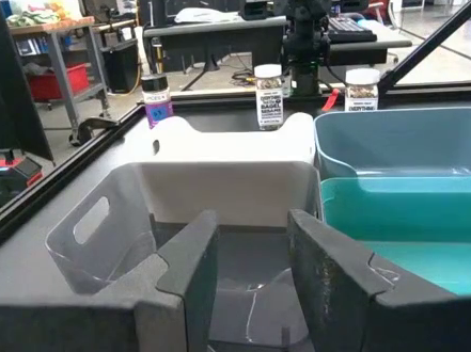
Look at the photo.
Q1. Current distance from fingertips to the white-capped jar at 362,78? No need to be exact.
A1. Distance from the claw tips to the white-capped jar at 362,78 is estimated at 44cm.

